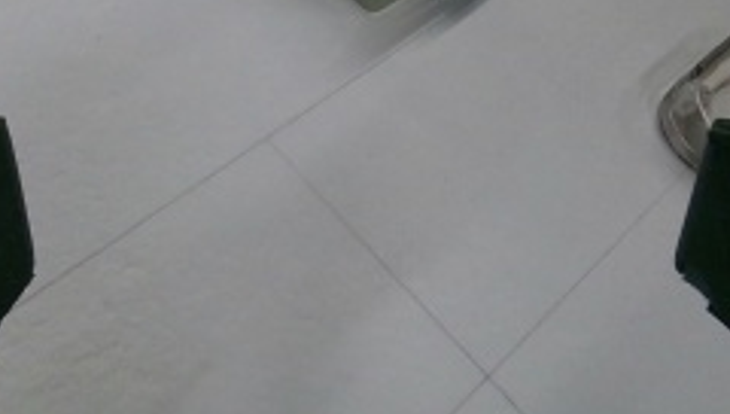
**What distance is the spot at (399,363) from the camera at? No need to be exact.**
It's roughly 0.18 metres from the lens.

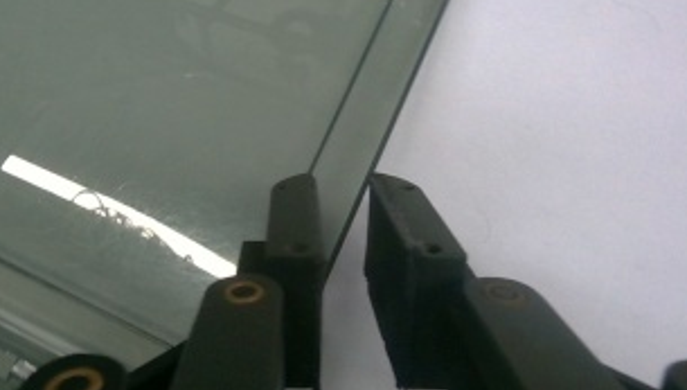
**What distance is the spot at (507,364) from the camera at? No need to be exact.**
It's roughly 0.06 metres from the lens.

